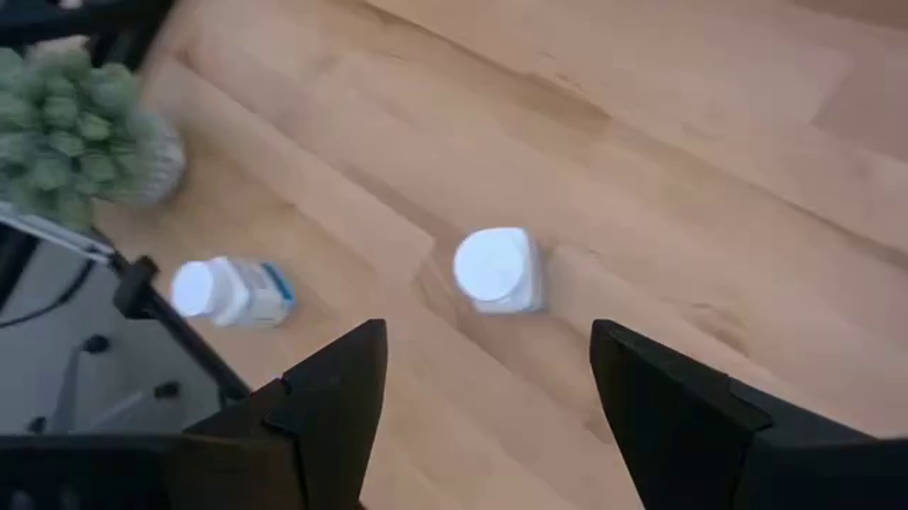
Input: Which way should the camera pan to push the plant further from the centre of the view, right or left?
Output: Right.
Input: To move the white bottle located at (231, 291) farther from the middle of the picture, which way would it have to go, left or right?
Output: Left.
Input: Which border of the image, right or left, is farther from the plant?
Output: Right.
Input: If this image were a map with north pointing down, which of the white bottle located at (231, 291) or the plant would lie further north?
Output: The white bottle.
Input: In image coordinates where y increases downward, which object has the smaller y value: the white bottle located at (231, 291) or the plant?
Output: The plant.
